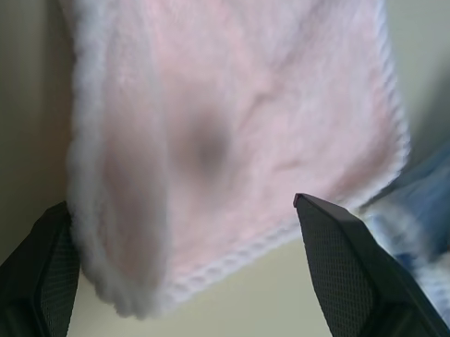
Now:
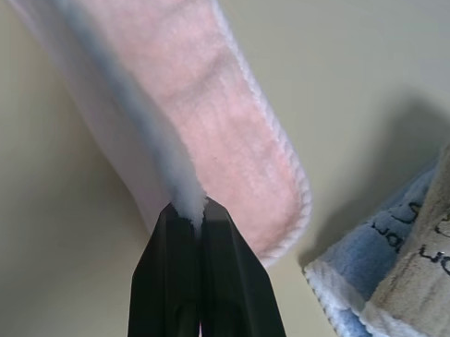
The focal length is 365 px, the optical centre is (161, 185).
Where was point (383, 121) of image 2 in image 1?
[442, 76]
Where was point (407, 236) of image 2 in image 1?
out of view
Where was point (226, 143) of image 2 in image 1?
[349, 38]
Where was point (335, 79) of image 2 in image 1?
[422, 14]
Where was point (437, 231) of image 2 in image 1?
out of view
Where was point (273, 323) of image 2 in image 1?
on the gripper
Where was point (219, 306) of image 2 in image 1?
on the gripper
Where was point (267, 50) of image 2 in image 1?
out of view
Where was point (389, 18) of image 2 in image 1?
out of view
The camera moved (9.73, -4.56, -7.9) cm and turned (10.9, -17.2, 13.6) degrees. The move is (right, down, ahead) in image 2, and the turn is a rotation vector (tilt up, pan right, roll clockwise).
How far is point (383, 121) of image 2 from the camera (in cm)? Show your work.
Same point in image 1: (442, 76)
Lens distortion: too large to triangulate
Estimated depth ≈ 31.5 cm
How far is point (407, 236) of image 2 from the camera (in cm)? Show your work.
Same point in image 1: out of view, so can't triangulate
Estimated depth ≈ 24.1 cm
